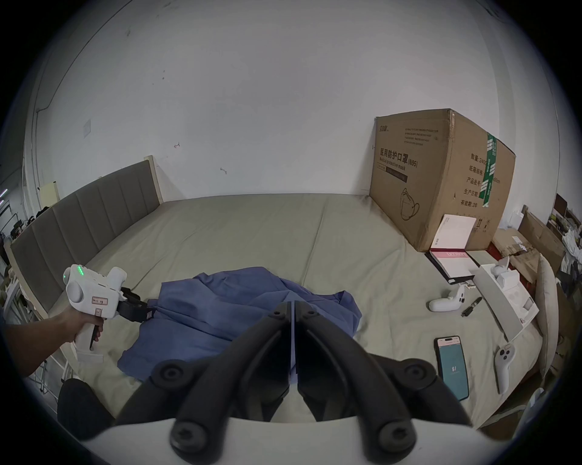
Is pixel column 222, row 178 further back in the scene than pixel column 366, row 120?
A: Yes
B: No
-> A: Yes
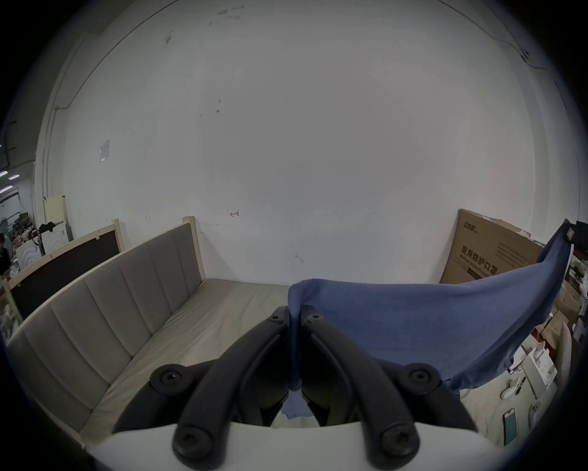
Is pixel column 140, row 252 further back in the scene than pixel column 286, row 178?
A: No
B: Yes
-> A: No
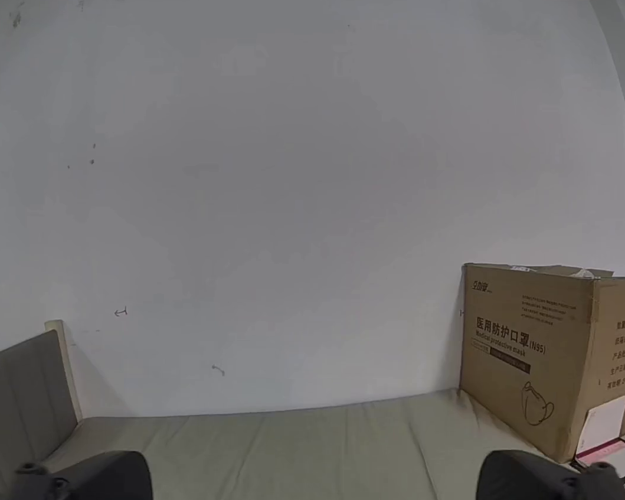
Is pixel column 434, row 459 further back in the scene than pixel column 382, row 408?
A: Yes
B: No
-> B: No
